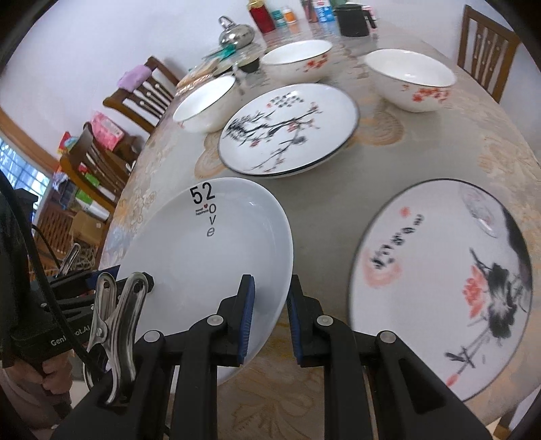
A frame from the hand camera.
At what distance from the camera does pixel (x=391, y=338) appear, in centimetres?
The depth is 6.2 cm.
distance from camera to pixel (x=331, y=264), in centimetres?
Close to 17.1 cm.
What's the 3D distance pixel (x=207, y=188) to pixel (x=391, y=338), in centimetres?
The distance is about 16.4 cm.
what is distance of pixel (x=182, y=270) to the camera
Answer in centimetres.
15.7 cm from the camera.
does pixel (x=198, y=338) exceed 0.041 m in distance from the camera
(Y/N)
Y
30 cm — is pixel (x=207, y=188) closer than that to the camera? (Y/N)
Y
